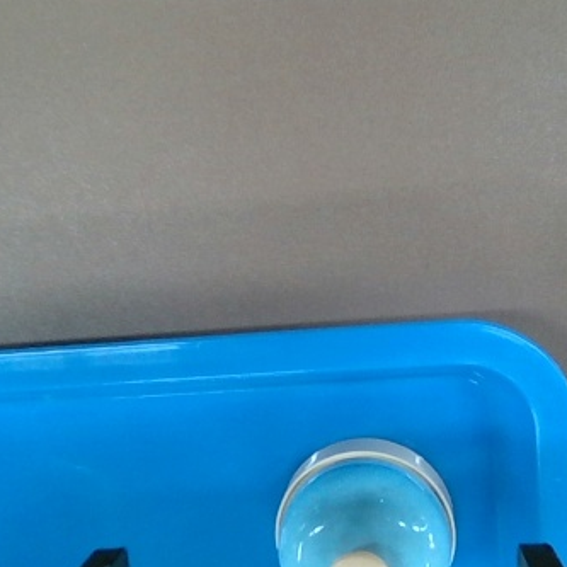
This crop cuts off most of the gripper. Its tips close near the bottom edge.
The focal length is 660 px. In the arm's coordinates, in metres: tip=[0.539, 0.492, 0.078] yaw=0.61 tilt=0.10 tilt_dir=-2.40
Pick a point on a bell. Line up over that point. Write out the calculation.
Bell: at (366, 535)
Where the gripper would land: (347, 483)
Gap right in the picture ≈ 0.007 m
Gap up in the picture ≈ -0.013 m
Picture right, in the arm's axes = (cos(yaw), sin(yaw)) = (cos(0.61), sin(0.61)) = (0.820, 0.573)
Picture up, in the arm's axes = (-sin(yaw), cos(yaw)) = (-0.573, 0.820)
Move = gap right × picture right + gap up × picture up = 0.007 × (0.820, 0.573) + (-0.013) × (-0.573, 0.820) = (0.013, -0.007) m
New position = tip + move = (0.539, 0.492) + (0.013, -0.007) = (0.552, 0.485) m
Length of the move = √(0.013² + (-0.007)²) = 0.015 m
Already lined up (within 0.02 m)? 0.015 < 0.02, so yes
